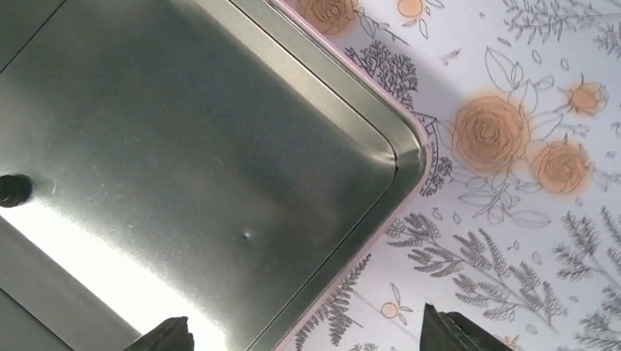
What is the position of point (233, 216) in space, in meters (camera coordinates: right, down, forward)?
(-0.038, 0.020, 0.200)

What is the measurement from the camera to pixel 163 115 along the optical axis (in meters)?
0.201

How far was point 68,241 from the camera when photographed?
196 mm

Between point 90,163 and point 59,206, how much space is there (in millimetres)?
26

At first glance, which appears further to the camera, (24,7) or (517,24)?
(517,24)

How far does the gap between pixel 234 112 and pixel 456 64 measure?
116 mm

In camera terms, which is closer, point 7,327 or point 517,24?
point 7,327

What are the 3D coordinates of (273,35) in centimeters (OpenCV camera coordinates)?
(-1.8, -7.0, 20.5)

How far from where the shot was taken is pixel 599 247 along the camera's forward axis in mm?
209

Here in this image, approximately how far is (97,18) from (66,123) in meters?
0.055

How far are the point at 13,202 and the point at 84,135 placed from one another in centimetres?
4.6

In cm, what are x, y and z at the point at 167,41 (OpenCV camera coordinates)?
(-7.1, -6.7, 20.3)

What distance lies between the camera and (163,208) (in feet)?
0.653

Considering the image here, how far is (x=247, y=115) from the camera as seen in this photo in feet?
0.666

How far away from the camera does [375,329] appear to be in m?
0.202

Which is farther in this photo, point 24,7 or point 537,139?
point 537,139

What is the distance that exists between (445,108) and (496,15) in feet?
0.183

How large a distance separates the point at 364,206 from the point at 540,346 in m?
0.119

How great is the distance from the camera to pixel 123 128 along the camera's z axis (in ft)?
0.657

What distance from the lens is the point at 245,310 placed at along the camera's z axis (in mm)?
198

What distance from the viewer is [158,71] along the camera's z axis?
0.202 meters
